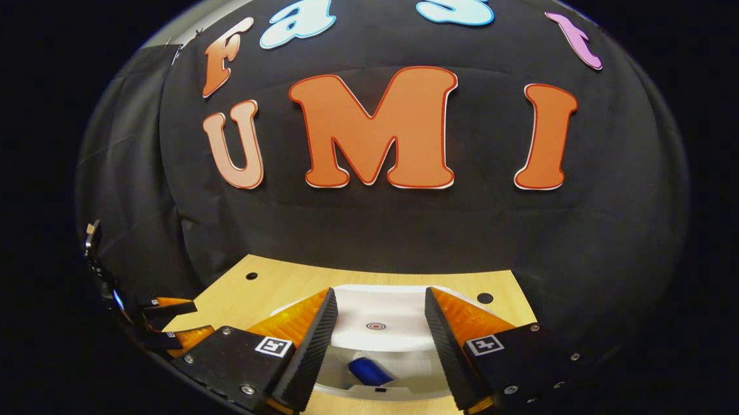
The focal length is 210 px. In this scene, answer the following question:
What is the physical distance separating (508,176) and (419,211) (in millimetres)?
232

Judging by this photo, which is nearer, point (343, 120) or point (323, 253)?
point (343, 120)

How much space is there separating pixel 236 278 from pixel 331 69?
0.861 metres

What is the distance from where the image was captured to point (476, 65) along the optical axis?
10.56 inches

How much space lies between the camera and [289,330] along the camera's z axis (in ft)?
0.287

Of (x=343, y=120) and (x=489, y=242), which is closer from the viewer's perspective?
(x=343, y=120)

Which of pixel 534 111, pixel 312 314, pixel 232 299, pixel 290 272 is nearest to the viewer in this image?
pixel 312 314

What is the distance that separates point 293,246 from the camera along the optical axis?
68.4cm

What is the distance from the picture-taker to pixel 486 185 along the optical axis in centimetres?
41.1

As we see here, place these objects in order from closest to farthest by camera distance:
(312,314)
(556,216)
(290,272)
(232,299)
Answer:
(312,314), (556,216), (232,299), (290,272)

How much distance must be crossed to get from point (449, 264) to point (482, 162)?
0.366 m

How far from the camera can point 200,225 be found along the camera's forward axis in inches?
25.83

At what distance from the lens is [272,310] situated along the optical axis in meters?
0.526

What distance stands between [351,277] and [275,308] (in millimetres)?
291

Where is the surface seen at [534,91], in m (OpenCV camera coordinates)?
(0.332, -0.265, 0.252)

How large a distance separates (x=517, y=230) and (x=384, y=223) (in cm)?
36.5

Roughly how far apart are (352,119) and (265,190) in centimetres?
36.1

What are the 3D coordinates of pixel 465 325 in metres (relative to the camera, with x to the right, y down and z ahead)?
(0.051, 0.073, 0.086)

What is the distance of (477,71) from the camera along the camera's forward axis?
276 mm

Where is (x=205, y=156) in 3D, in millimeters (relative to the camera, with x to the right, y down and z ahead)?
(-607, -206, 565)

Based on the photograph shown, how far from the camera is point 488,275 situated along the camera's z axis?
58.5cm

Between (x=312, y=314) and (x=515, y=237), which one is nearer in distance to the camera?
(x=312, y=314)

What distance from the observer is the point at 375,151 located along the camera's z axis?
0.424m
